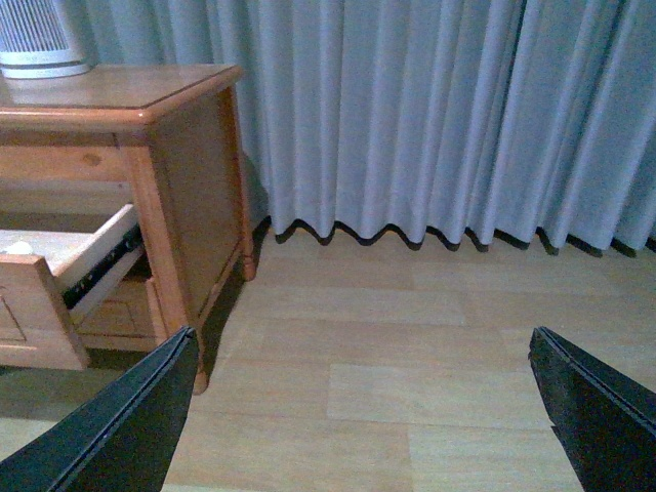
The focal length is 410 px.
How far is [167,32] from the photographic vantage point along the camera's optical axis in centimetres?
89.8

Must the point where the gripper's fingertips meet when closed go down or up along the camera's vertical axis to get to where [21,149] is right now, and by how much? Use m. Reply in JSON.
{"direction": "up", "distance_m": 0.147}

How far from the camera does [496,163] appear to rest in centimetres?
100.1

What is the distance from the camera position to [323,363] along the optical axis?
800 mm

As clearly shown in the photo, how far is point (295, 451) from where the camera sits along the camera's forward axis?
0.64 meters

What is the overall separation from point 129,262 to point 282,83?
59.7cm

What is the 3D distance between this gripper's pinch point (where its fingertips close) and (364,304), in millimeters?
866

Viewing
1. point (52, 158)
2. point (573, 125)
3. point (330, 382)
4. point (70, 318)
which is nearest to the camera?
point (70, 318)

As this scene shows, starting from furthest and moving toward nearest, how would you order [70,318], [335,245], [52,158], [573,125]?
[335,245] → [573,125] → [52,158] → [70,318]

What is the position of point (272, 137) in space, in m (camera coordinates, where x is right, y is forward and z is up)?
(-0.138, 0.999, 0.277)

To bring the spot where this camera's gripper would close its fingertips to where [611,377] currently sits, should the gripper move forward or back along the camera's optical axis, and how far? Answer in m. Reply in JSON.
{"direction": "back", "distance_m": 0.021}

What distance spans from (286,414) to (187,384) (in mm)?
656

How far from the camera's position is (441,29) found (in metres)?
0.88

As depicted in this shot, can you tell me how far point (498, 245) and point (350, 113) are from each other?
1.902 feet

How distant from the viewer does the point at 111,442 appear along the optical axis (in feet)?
0.22

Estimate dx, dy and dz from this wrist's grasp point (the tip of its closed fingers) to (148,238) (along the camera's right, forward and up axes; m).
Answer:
(-0.248, 0.442, 0.039)

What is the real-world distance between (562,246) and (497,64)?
591 millimetres

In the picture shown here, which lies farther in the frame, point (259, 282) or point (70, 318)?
point (259, 282)

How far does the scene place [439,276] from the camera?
105.6 centimetres

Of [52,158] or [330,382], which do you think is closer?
[52,158]

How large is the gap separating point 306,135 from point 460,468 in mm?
787

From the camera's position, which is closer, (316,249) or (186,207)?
(186,207)

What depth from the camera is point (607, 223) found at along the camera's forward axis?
103.7cm

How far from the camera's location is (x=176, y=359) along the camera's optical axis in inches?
3.44

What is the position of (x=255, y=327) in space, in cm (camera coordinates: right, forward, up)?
(-15.8, 89.0, -16.7)

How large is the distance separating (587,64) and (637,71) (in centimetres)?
10.0

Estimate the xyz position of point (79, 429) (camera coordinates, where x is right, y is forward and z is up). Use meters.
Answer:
(-0.041, 0.066, -0.029)
